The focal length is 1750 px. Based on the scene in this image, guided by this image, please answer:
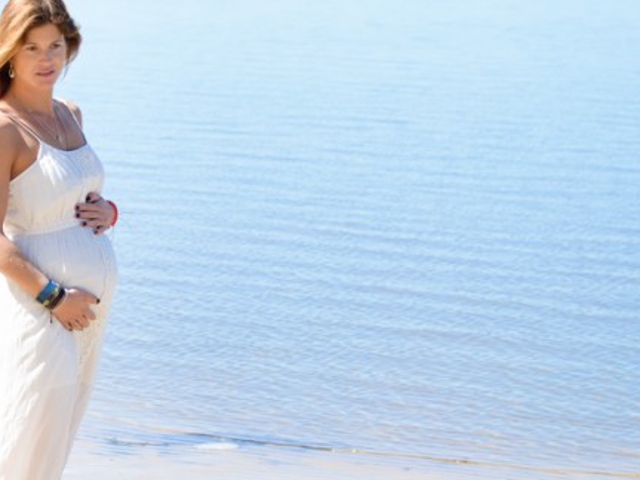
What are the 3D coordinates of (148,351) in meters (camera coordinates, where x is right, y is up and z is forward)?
(-1.08, -0.71, 11.00)

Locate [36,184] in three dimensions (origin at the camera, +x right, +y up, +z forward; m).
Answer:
(-0.87, 0.17, 5.35)

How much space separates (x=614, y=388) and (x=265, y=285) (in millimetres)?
3591

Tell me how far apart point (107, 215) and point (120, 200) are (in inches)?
448

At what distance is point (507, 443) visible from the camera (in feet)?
29.8

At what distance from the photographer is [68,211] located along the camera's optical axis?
17.9 feet

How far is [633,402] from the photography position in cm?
992

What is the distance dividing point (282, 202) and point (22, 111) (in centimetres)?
1132

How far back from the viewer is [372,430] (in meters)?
9.30

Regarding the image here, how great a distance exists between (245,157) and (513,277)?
688 cm

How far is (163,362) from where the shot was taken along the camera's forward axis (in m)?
10.7

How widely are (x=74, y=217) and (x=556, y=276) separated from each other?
8.30 meters

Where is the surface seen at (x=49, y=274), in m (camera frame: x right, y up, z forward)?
(-0.84, -0.11, 5.40)

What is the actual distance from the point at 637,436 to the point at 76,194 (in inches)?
184

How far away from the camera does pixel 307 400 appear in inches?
390

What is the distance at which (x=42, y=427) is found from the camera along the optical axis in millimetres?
5384

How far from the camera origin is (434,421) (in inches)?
374

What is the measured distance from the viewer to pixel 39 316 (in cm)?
538
